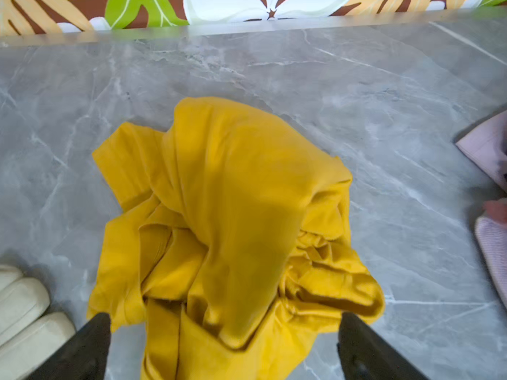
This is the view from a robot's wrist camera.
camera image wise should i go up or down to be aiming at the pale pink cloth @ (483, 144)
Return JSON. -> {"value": "up"}
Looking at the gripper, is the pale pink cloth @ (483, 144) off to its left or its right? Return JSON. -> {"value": "right"}
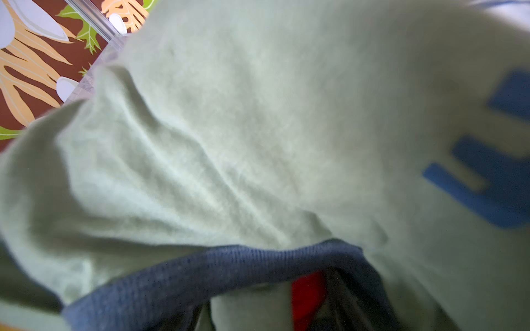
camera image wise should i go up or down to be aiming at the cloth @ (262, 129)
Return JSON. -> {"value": "up"}
